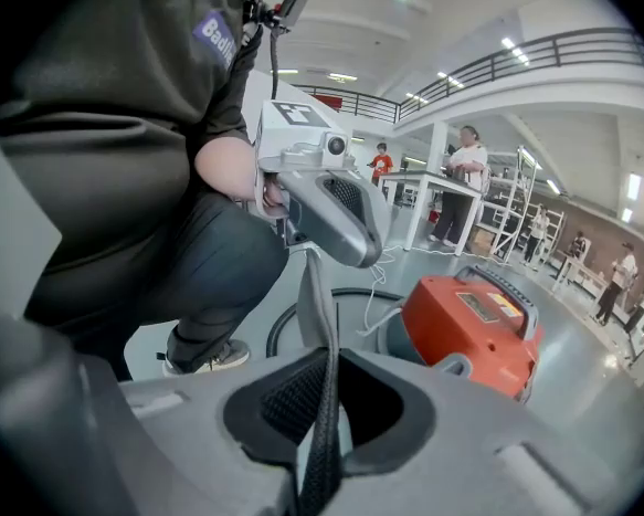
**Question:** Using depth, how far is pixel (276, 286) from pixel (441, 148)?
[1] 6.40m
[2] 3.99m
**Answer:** [2] 3.99m

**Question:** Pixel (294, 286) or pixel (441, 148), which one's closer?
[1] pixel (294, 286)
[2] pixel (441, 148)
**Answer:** [1] pixel (294, 286)

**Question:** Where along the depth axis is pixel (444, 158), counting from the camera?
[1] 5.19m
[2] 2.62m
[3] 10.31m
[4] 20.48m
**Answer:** [2] 2.62m

